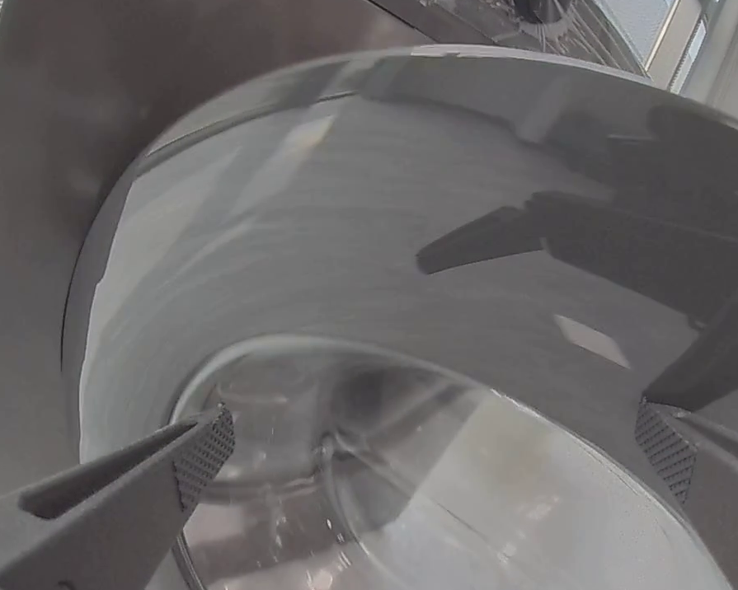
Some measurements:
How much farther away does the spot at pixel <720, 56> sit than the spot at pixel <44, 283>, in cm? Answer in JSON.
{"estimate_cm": 129.6}
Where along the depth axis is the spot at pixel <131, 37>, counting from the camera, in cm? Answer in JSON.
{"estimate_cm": 16.9}
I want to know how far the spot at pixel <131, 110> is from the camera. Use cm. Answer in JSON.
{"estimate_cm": 19.3}
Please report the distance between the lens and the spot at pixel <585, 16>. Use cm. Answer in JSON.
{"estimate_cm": 28.5}
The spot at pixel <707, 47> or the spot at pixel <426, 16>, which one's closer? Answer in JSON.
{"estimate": "spot at pixel <426, 16>"}
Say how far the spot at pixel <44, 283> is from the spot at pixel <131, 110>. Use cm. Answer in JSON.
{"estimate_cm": 11.5}
